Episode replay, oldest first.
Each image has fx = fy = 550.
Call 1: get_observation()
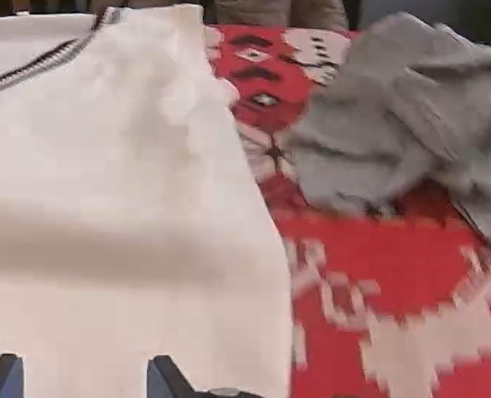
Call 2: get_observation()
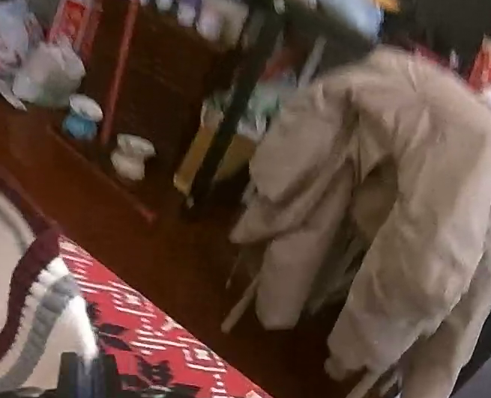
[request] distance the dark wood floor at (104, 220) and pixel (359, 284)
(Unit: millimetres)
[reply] Just about 824 millimeters.
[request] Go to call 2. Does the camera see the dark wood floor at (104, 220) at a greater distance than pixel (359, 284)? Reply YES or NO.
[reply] YES
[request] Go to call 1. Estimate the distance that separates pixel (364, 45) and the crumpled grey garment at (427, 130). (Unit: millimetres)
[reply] ~96 millimeters
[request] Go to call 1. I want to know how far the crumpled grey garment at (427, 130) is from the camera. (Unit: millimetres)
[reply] The camera is 344 millimeters from the crumpled grey garment at (427, 130).
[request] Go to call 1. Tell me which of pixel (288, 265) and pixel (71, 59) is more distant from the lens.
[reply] My answer is pixel (71, 59).
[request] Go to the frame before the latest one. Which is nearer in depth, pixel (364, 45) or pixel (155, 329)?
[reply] Pixel (155, 329) is closer to the camera.
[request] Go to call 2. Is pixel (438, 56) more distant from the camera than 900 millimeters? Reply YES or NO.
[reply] YES
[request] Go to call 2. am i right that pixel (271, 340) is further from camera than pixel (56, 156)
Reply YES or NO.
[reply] NO
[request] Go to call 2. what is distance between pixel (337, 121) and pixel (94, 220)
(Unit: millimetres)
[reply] Somewhere around 803 millimeters.
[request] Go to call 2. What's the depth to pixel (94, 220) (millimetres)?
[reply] Pixel (94, 220) sits about 1511 millimeters away.
